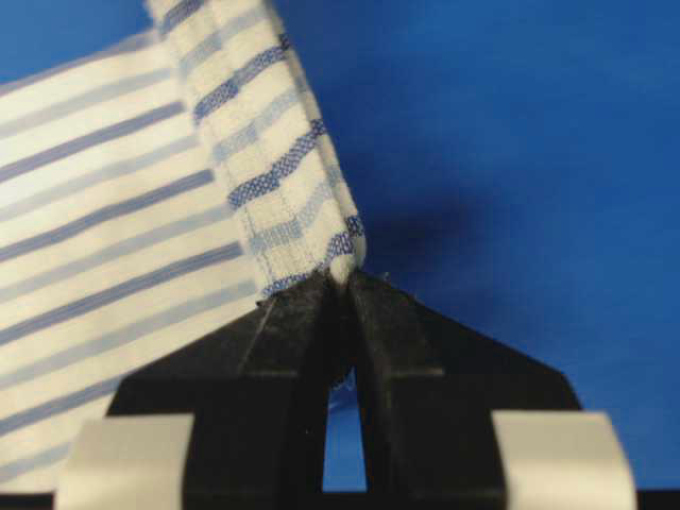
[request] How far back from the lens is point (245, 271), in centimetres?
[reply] Approximately 21.0 centimetres
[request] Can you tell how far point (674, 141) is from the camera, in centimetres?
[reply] Approximately 23.3 centimetres
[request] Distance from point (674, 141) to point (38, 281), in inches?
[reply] Approximately 8.3 inches
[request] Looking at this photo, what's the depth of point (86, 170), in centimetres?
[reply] Approximately 21.8 centimetres
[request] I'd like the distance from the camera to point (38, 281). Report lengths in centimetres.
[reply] Approximately 21.1 centimetres
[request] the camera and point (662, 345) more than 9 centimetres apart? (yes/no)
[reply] Yes
